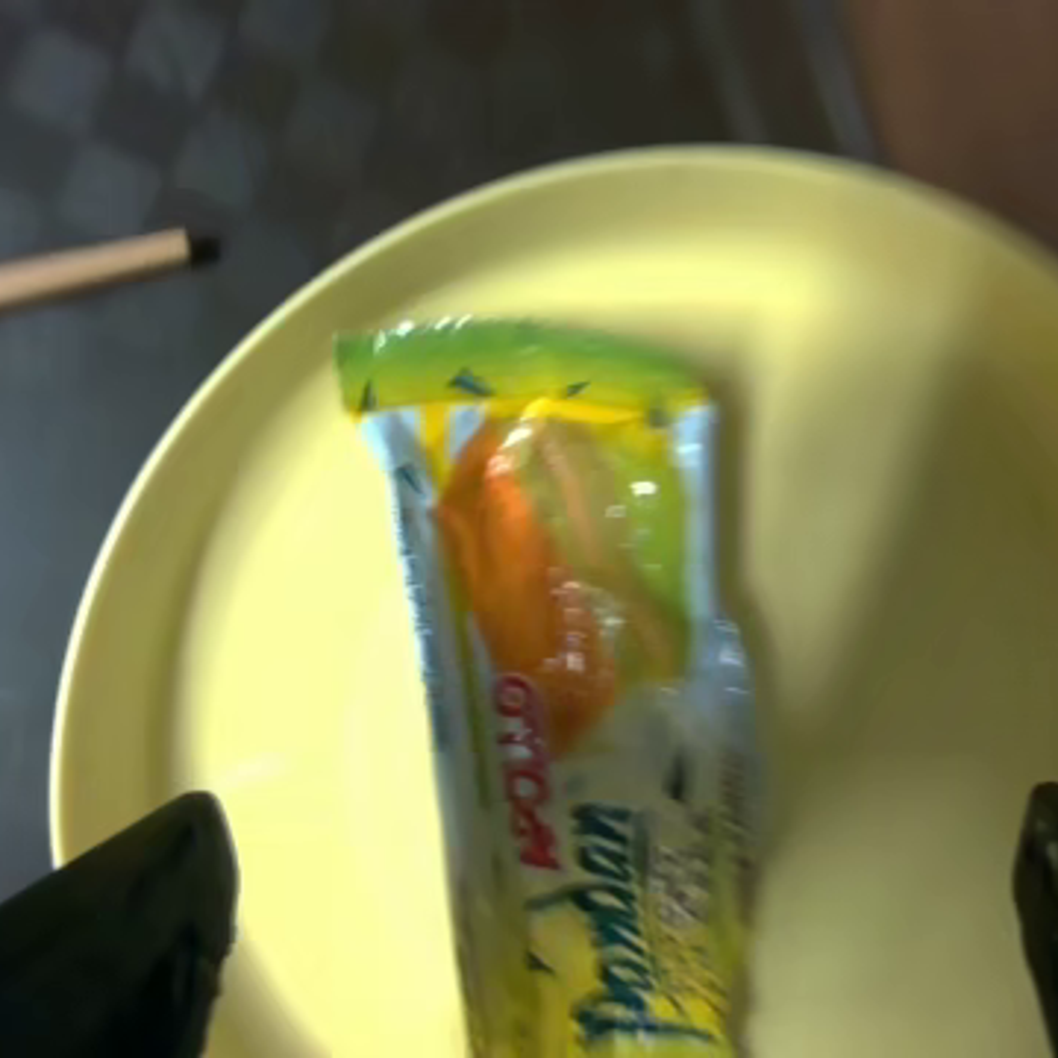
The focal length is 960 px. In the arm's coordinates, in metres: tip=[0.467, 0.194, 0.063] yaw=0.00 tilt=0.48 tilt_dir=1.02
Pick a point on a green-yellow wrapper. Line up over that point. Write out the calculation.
Green-yellow wrapper: pixel (559, 648)
Where the gripper would land: (508, 736)
Offset right in the picture ~ 0.008 m
Offset up in the picture ~ 0.014 m
Picture right, in the arm's axes = (cos(yaw), sin(yaw)) = (cos(0.00), sin(0.00)) = (1.000, 0.000)
Picture up, in the arm's axes = (-sin(yaw), cos(yaw)) = (0.000, 1.000)
Move = offset right * picture right + offset up * picture up = 0.008 * (1.000, 0.000) + 0.014 * (0.000, 1.000) = (0.008, 0.014) m
New position = tip + move = (0.467, 0.194) + (0.008, 0.014) = (0.475, 0.208) m
Distance to move = sqrt(0.008**2 + 0.014**2) = 0.016 m
Lined up already (within 0.02 m)? 0.016 < 0.02, so yes
